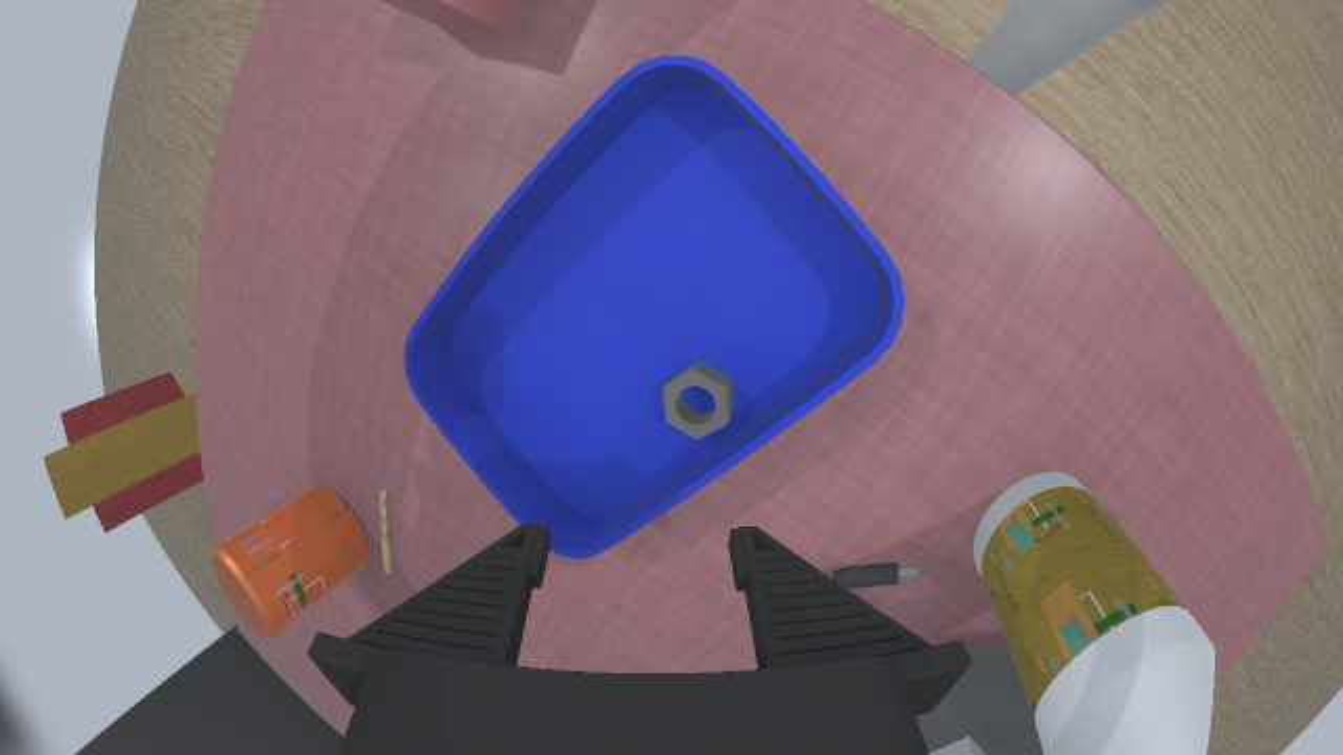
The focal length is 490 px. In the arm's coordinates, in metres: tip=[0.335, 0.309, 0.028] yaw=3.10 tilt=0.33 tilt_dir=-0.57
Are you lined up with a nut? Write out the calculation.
Nut: at (687, 414)
Going straight down, the gripper lands at: (715, 398)
Error right in the image: about -0.010 m
Error up in the image: about -0.005 m
Image right, in the arm's axes = (cos(yaw), sin(yaw)) = (cos(3.10), sin(3.10)) = (-0.999, 0.042)
Image up, in the arm's axes = (-sin(yaw), cos(yaw)) = (-0.042, -0.999)
Move = error right * image right + error up * image up = -0.010 * (-0.999, 0.042) + (-0.005) * (-0.042, -0.999) = (0.010, 0.005) m
Goal = tip + move = (0.335, 0.309) + (0.010, 0.005) = (0.345, 0.314) m
Distance to move = sqrt(0.010^2 + 0.005^2) = 0.011 m
Lined up (within 0.02 m)? 0.011 < 0.02, so yes
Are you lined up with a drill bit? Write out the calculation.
Drill bit: at (385, 533)
Going straight down, the gripper lands at: (715, 398)
Error right in the image: about -0.223 m
Error up in the image: about -0.126 m
Image right, in the arm's axes = (cos(yaw), sin(yaw)) = (cos(3.10), sin(3.10)) = (-0.999, 0.042)
Image up, in the arm's axes = (-sin(yaw), cos(yaw)) = (-0.042, -0.999)
Move = error right * image right + error up * image up = -0.223 * (-0.999, 0.042) + (-0.126) * (-0.042, -0.999) = (0.228, 0.117) m
Goal = tip + move = (0.335, 0.309) + (0.228, 0.117) = (0.563, 0.426) m
Distance to move = sqrt(0.228^2 + 0.117^2) = 0.256 m
Lined up (within 0.02 m)? 0.256 >= 0.02, so no
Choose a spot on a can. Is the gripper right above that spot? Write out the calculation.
Can: at (290, 558)
Going straight down, the gripper lands at: (715, 398)
Error right in the image: about -0.256 m
Error up in the image: about -0.121 m
Image right, in the arm's axes = (cos(yaw), sin(yaw)) = (cos(3.10), sin(3.10)) = (-0.999, 0.042)
Image up, in the arm's axes = (-sin(yaw), cos(yaw)) = (-0.042, -0.999)
Move = error right * image right + error up * image up = -0.256 * (-0.999, 0.042) + (-0.121) * (-0.042, -0.999) = (0.261, 0.110) m
Goal = tip + move = (0.335, 0.309) + (0.261, 0.110) = (0.596, 0.419) m
Distance to move = sqrt(0.261^2 + 0.110^2) = 0.283 m
Lined up (within 0.02 m)? 0.283 >= 0.02, so no
